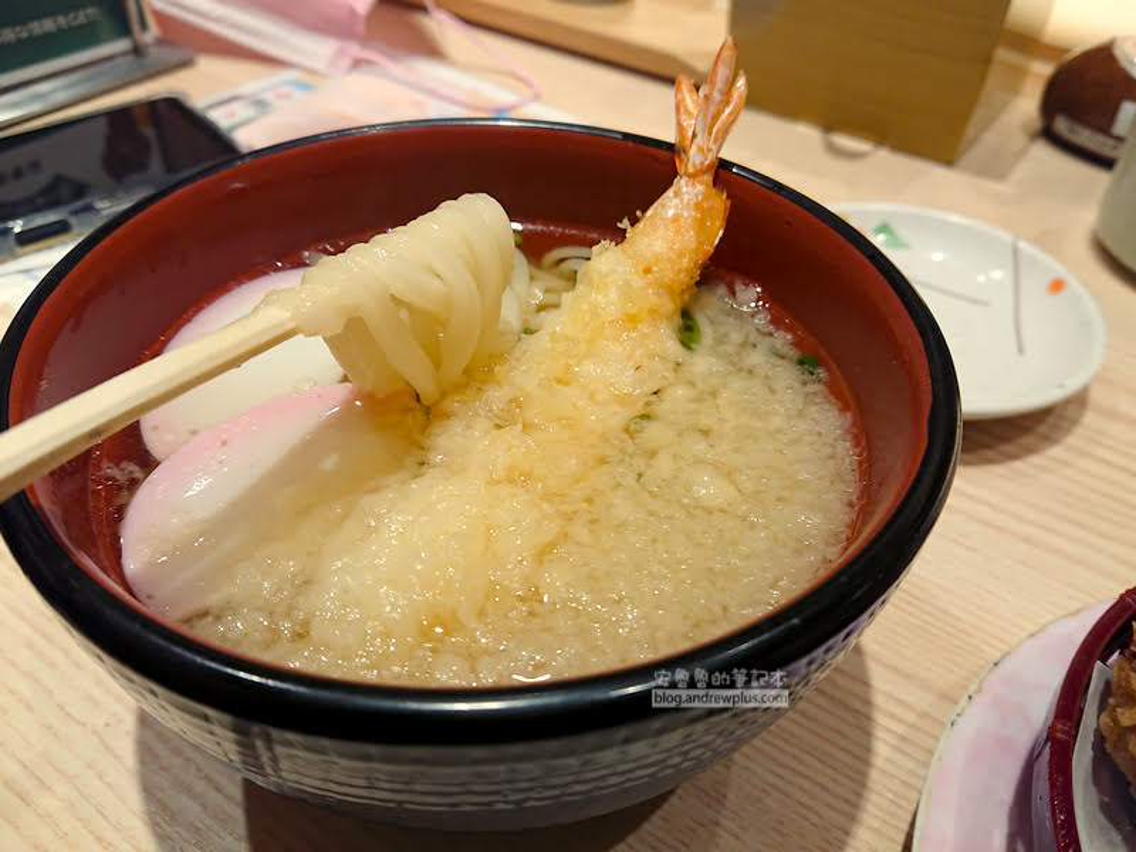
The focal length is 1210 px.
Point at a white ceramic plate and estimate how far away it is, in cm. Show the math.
Position in the image: (991, 307)
Edge pixels: (858, 202), (1079, 389)
Span in the image = √((1079 − 858)² + (389 − 202)²) = 289 px
Actual span ≈ 6.7 cm
Distance = focal length × actual span ÷ span in the image = 1210 × 6.7 ÷ 289 = 28.1 cm
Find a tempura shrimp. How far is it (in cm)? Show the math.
Position in the image: (673, 215)
Edge pixels: (608, 331), (733, 41)
Span in the image = √((733 − 608)² + (331 − 41)²) = 316 px
Actual span ≈ 5.6 cm
Distance = focal length × actual span ÷ span in the image = 1210 × 5.6 ÷ 316 = 21.4 cm
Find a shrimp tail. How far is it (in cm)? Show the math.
Position in the image: (707, 112)
Edge pixels: (686, 175), (733, 40)
Span in the image = √((733 − 686)² + (175 − 40)²) = 143 px
Actual span ≈ 2.6 cm
Distance = focal length × actual span ÷ span in the image = 1210 × 2.6 ÷ 143 = 22.0 cm
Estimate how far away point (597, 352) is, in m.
0.210
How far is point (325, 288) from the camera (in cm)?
18.3
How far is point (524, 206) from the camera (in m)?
0.234
